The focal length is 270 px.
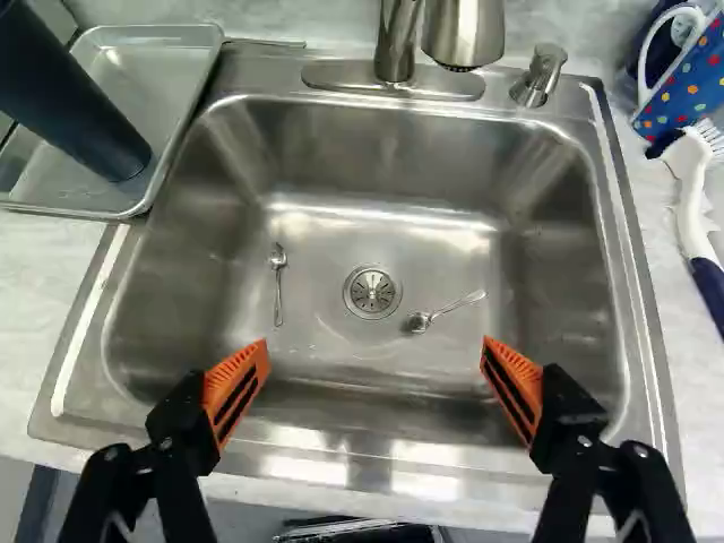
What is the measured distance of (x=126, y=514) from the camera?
0.315ft

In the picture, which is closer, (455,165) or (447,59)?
(447,59)

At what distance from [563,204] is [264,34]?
512 mm

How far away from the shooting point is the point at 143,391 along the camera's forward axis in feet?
0.872

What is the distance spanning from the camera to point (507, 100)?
1.235ft

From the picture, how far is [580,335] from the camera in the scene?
321mm

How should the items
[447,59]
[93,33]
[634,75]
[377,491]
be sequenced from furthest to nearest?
[93,33], [634,75], [377,491], [447,59]

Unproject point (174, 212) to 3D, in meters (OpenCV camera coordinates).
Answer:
(-0.251, -0.088, 0.343)

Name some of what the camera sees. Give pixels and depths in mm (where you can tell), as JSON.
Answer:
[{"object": "faucet", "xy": [396, 40], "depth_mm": 309}, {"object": "drain", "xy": [373, 292], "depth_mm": 510}, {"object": "white-and-blue brush", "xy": [690, 203]}, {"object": "dotted blue mug", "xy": [686, 74]}, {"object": "metal tray", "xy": [135, 212], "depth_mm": 288}, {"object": "dark cup", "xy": [71, 101], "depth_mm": 242}]

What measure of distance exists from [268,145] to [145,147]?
169 mm

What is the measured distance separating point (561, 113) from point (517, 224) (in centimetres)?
16.9

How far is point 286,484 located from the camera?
236 millimetres

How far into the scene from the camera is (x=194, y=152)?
36.2 cm

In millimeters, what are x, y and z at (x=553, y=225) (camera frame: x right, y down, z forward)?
(265, -82, 393)

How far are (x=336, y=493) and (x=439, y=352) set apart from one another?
0.289 metres

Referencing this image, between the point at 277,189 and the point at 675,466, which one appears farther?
the point at 277,189

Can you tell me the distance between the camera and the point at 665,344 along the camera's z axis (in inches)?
10.70

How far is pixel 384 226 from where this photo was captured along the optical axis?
1.768ft
